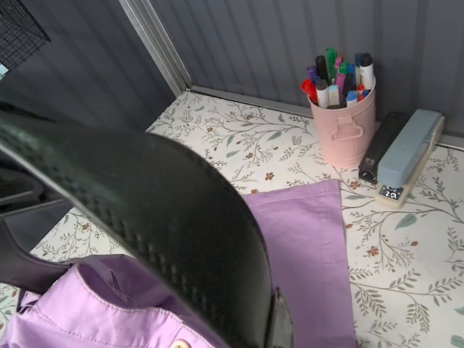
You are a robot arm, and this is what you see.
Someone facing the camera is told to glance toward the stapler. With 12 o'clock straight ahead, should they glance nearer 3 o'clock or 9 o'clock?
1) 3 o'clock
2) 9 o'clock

2

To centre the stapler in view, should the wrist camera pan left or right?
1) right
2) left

1

